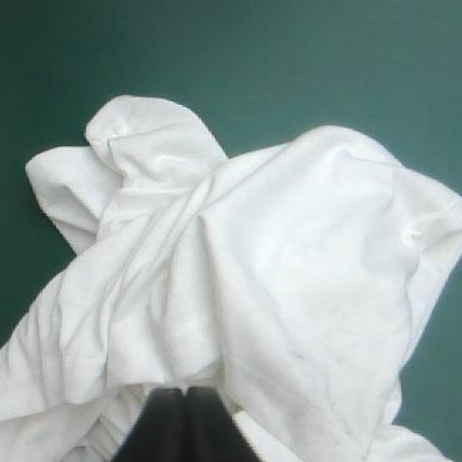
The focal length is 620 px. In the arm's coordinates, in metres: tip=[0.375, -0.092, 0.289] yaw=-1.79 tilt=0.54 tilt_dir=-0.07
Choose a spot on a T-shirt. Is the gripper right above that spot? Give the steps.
T-shirt: pixel (289, 287)
Where the gripper would land: (224, 395)
Offset right in the image ≈ 0.032 m
Offset up in the image ≈ 0.046 m
Image right, in the arm's axes = (cos(yaw), sin(yaw)) = (cos(-1.79), sin(-1.79)) = (-0.217, -0.976)
Image up, in the arm's axes = (-sin(yaw), cos(yaw)) = (0.976, -0.217)
Move = offset right × image right + offset up × image up = 0.032 × (-0.217, -0.976) + 0.046 × (0.976, -0.217) = (0.038, -0.041) m
Target = tip + move = (0.375, -0.092) + (0.038, -0.041) = (0.413, -0.133) m
Distance to move = √(0.038² + (-0.041)²) = 0.056 m
Lined up (within 0.02 m)? 0.056 ≥ 0.02, so no
